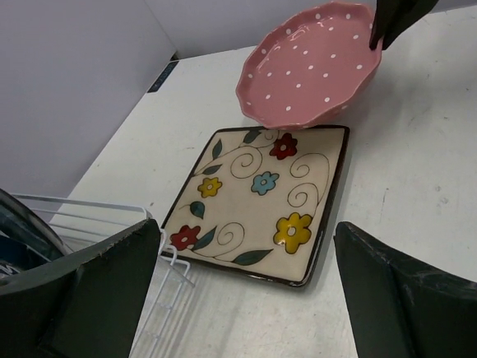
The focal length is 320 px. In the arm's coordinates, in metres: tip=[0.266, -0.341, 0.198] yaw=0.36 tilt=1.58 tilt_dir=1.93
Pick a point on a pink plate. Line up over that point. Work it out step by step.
Pink plate: at (302, 76)
Going straight down, the gripper lands at: (330, 338)
Error right in the image ≈ 0.020 m, after correcting for the viewing angle (in raw pixels, the point is left of the landing spot)
Error up in the image ≈ 0.303 m
Image right, in the arm's axes = (cos(yaw), sin(yaw)) = (cos(0.36), sin(0.36)) = (0.936, 0.352)
Image up, in the arm's axes = (-sin(yaw), cos(yaw)) = (-0.352, 0.936)
Move = error right · image right + error up · image up = 0.020 · (0.936, 0.352) + 0.303 · (-0.352, 0.936) = (-0.088, 0.291) m
Target = tip + move = (0.266, -0.341) + (-0.088, 0.291) = (0.178, -0.050) m
Distance to move = √((-0.088)² + 0.291²) = 0.304 m
Already lined up (within 0.02 m)? 0.304 ≥ 0.02, so no
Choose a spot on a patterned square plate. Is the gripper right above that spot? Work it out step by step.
Patterned square plate: at (249, 213)
Going straight down, the gripper lands at: (330, 338)
Error right in the image ≈ -0.076 m
Error up in the image ≈ 0.147 m
Image right, in the arm's axes = (cos(yaw), sin(yaw)) = (cos(0.36), sin(0.36)) = (0.936, 0.352)
Image up, in the arm's axes = (-sin(yaw), cos(yaw)) = (-0.352, 0.936)
Move = error right · image right + error up · image up = -0.076 · (0.936, 0.352) + 0.147 · (-0.352, 0.936) = (-0.123, 0.111) m
Target = tip + move = (0.266, -0.341) + (-0.123, 0.111) = (0.143, -0.230) m
Distance to move = √((-0.123)² + 0.111²) = 0.166 m
Lined up (within 0.02 m)? 0.166 ≥ 0.02, so no
